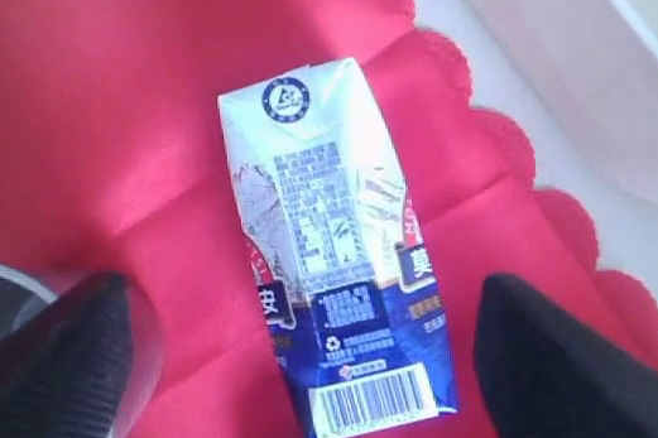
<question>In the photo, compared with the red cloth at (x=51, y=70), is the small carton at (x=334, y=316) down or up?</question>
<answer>Down.</answer>
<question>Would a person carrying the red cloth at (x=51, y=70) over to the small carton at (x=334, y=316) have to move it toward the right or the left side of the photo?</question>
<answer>Right.</answer>
